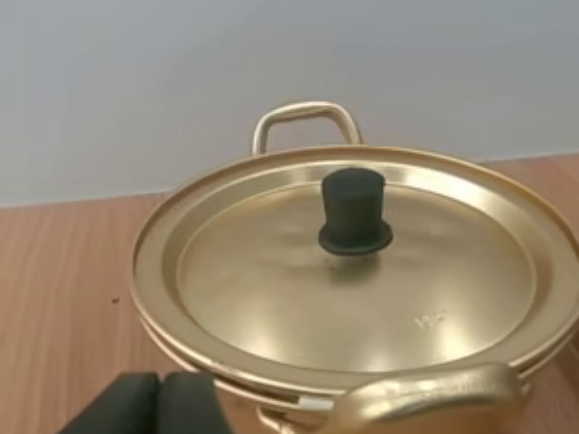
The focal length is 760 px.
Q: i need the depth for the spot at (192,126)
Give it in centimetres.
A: 48 centimeters.
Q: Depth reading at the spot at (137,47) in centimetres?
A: 45 centimeters.
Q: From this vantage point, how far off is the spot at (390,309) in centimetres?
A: 26 centimeters.
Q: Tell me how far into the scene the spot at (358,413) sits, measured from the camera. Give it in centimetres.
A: 20 centimeters.
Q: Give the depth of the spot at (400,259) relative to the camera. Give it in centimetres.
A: 28 centimeters.
